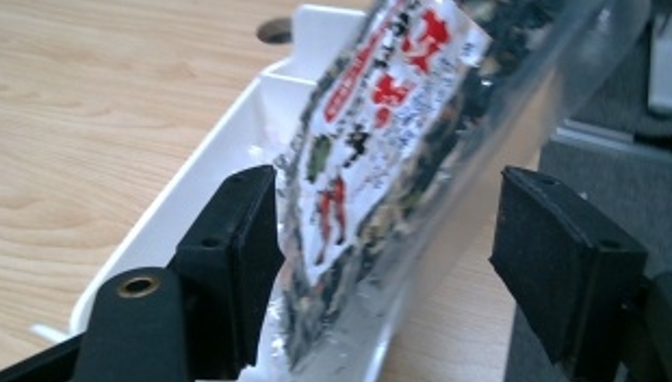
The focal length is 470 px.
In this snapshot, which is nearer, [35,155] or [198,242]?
[198,242]

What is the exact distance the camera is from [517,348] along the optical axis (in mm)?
858

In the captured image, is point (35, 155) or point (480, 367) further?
point (35, 155)

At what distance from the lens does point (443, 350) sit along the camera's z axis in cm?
24.9

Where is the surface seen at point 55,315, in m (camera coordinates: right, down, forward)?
(-0.163, 0.072, 0.276)

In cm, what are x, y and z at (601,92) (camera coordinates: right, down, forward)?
(74.2, -27.5, 128.9)

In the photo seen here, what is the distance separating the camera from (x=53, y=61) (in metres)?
0.451

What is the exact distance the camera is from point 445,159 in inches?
5.10

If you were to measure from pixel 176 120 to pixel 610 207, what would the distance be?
1005 mm

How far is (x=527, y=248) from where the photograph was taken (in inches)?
3.50

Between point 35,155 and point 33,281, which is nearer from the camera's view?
point 33,281

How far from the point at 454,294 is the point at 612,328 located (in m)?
0.201

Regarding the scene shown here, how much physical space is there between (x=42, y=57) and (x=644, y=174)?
120.5cm

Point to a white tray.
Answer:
(213,174)

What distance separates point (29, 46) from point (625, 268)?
55.5cm

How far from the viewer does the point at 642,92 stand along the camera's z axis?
128.2cm

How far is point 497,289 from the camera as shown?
26.9 centimetres

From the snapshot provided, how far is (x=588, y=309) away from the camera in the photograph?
7.3 cm
